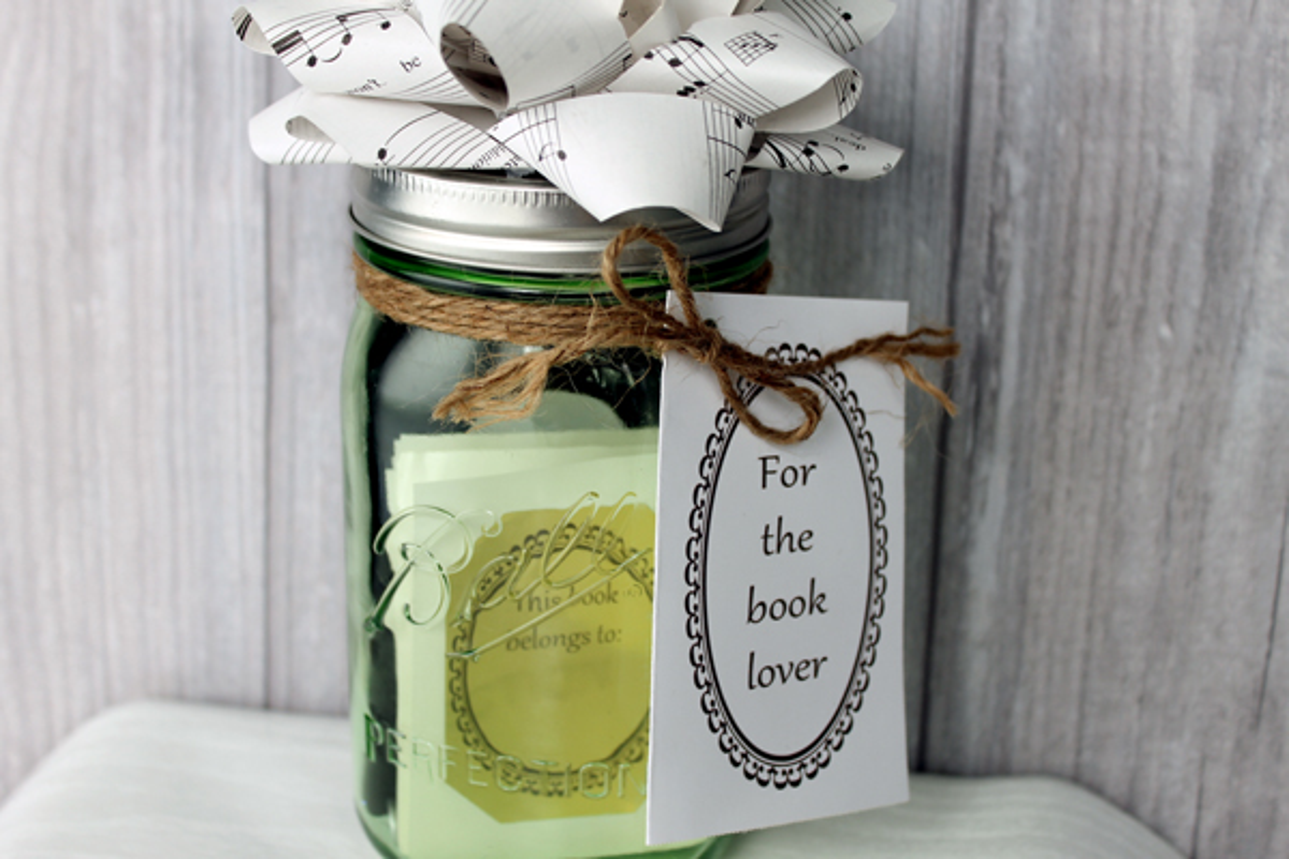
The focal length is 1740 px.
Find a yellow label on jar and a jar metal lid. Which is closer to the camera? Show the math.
Yellow label on jar: at (553, 664), depth ≈ 39.2 cm
Jar metal lid: at (536, 224), depth ≈ 35.4 cm
Compare the depths: 35.4 < 39.2
Closer to the camera: jar metal lid
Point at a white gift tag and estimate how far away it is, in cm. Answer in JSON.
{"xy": [778, 583], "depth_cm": 38.1}
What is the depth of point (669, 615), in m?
0.37
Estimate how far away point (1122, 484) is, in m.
0.46
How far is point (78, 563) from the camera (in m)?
0.49
